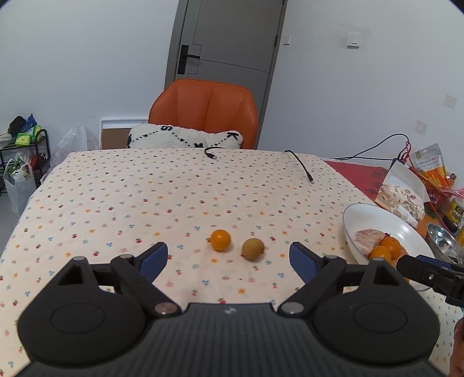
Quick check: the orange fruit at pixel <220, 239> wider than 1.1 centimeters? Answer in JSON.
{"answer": true}
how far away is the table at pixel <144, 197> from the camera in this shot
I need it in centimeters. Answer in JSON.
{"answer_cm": 31.8}
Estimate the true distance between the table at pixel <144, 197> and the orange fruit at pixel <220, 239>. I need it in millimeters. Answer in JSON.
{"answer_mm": 149}
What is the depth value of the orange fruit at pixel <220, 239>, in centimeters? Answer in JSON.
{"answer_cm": 24.6}
